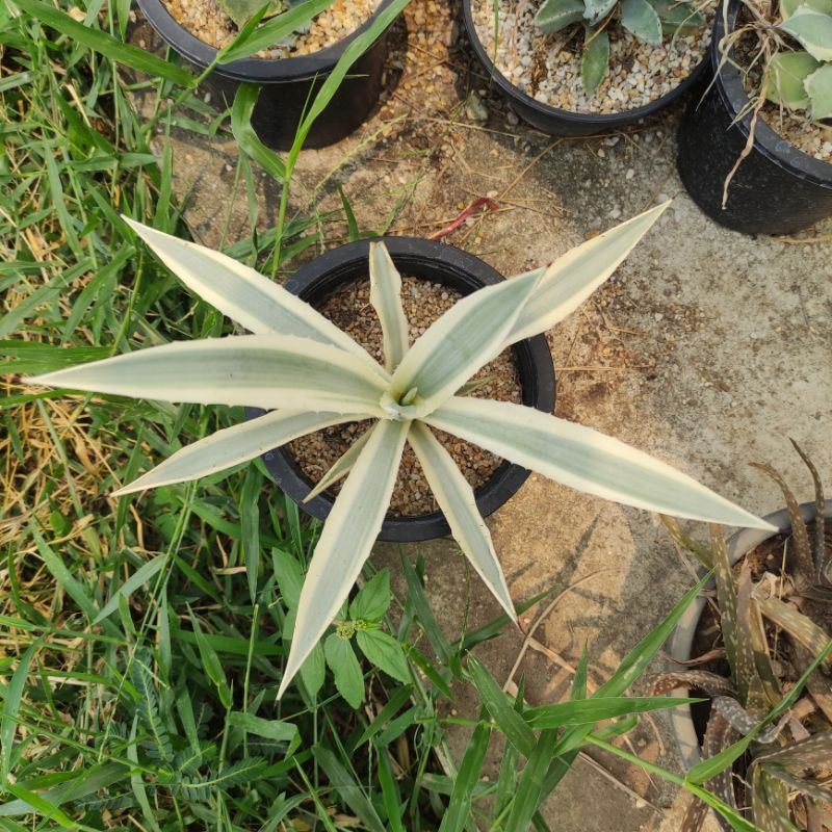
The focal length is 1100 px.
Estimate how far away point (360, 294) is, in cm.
84.2
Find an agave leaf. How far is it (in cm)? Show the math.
Pixel: (234, 375)
Edges: (31, 379), (384, 385)
Apparent size = √((384 − 31)² + (385 − 379)²) = 353 px
Actual size ≈ 19.7 cm
Depth = focal length × actual size / apparent size = 1100 × 19.7 / 353 = 61.4 cm
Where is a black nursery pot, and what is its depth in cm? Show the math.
Pixel: (455, 279)
Edges: (405, 237), (427, 539)
Apparent size = √((427 − 405)² + (539 − 237)²) = 303 px
Actual size ≈ 21.9 cm
Depth = focal length × actual size / apparent size = 1100 × 21.9 / 303 = 79.5 cm
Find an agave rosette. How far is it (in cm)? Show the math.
Pixel: (390, 397)
Edges: (42, 377), (764, 527)
Apparent size = √((764 − 42)² + (527 − 377)²) = 737 px
Actual size ≈ 43.8 cm
Depth = focal length × actual size / apparent size = 1100 × 43.8 / 737 = 65.4 cm
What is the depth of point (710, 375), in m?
0.967
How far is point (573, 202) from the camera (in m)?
0.979
